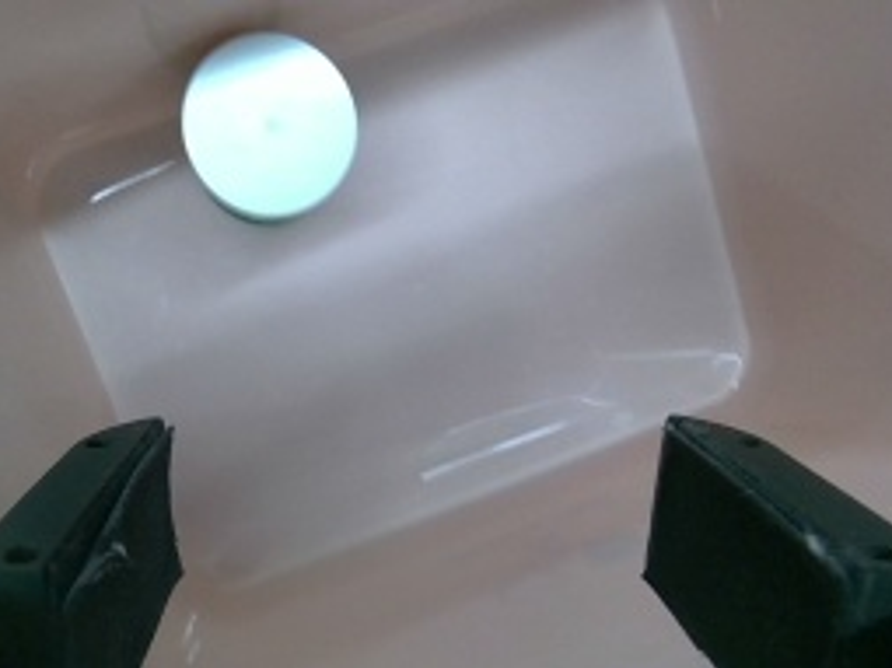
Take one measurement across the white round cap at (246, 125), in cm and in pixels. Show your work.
Physical size ≈ 3.9 cm
Edges: (183, 125), (355, 125)
Apparent size = 355 − 183 = 172 px
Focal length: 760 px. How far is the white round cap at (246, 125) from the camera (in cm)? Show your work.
Distance from the camera = focal length × physical size / apparent size = 760 × 3.9 / 172 = 17.2 cm
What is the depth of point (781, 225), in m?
0.23
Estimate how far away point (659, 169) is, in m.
0.24
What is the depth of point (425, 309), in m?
0.24
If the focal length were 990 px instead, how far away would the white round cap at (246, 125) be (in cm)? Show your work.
Distance from the camera = focal length × physical size / apparent size = 990 × 3.9 / 172 = 22.4 cm
